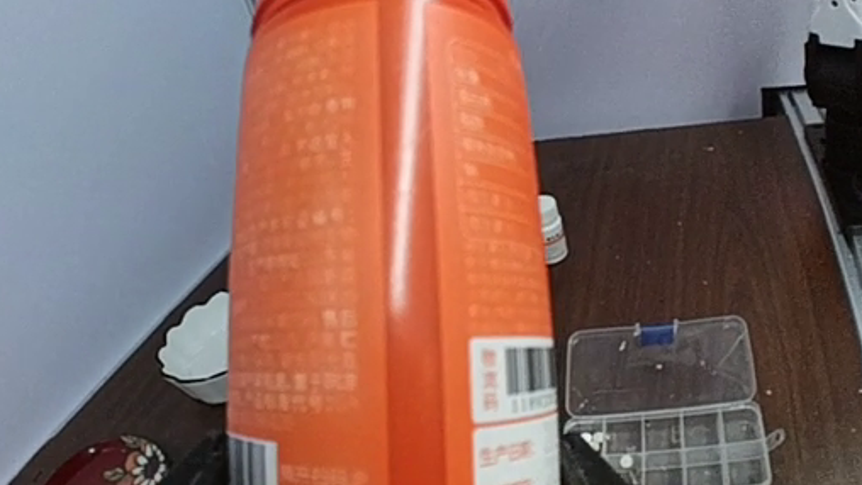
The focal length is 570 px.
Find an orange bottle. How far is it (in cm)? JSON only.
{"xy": [392, 377], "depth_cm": 6.6}
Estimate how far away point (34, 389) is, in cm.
51.1
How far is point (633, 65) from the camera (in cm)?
70.7
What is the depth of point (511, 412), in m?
0.068
